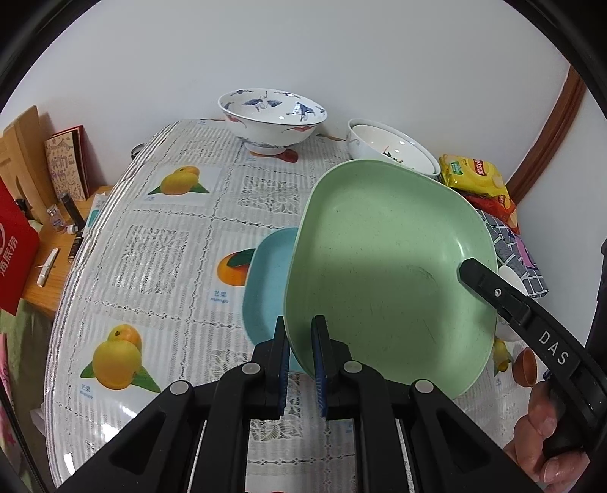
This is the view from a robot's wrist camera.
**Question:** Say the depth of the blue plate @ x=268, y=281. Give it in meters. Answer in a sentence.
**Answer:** Looking through the camera, the blue plate @ x=268, y=281 is about 0.218m away.

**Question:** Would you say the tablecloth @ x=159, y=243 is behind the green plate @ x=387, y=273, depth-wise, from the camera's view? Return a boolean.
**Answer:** true

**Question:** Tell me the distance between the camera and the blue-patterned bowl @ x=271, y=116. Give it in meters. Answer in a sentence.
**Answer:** From the look of it, the blue-patterned bowl @ x=271, y=116 is 0.387m from the camera.

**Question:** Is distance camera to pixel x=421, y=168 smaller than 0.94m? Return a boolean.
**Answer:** true

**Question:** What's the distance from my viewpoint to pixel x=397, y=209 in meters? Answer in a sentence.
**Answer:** From where the picture was taken, pixel x=397, y=209 is about 0.152m away.

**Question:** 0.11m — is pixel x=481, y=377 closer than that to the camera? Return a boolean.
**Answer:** false

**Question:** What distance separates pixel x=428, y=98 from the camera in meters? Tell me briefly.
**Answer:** Measured from the camera, pixel x=428, y=98 is 0.362m away.

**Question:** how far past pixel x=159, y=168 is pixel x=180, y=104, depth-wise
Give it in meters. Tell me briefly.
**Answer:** The range offset of pixel x=180, y=104 beyond pixel x=159, y=168 is 0.075m.

